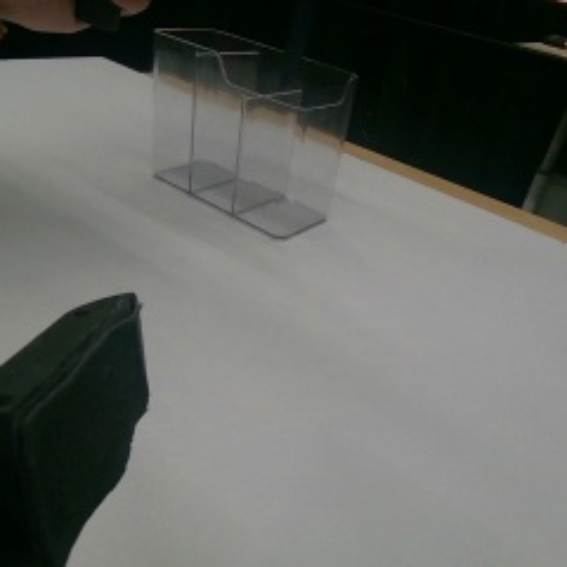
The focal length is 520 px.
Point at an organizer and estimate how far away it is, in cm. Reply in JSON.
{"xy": [251, 112], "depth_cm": 30.6}
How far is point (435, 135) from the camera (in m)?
1.70
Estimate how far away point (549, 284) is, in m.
0.36
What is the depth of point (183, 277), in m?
0.28
